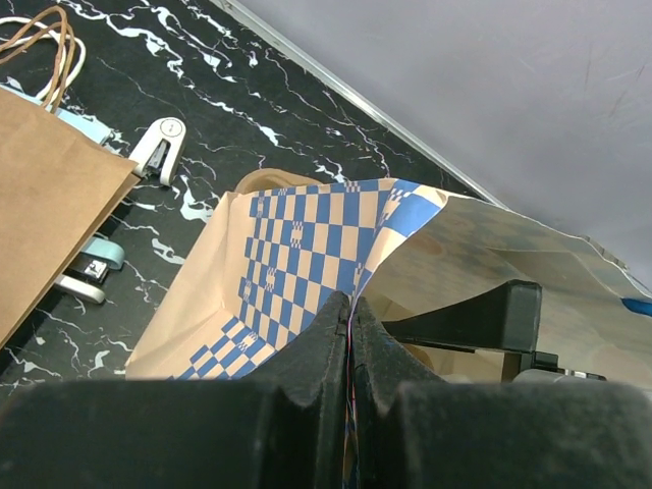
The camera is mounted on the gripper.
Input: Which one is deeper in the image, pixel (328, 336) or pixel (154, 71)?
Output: pixel (154, 71)
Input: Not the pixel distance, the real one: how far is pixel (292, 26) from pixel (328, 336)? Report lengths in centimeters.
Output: 56.1 cm
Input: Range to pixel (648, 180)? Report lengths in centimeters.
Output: 48.5 cm
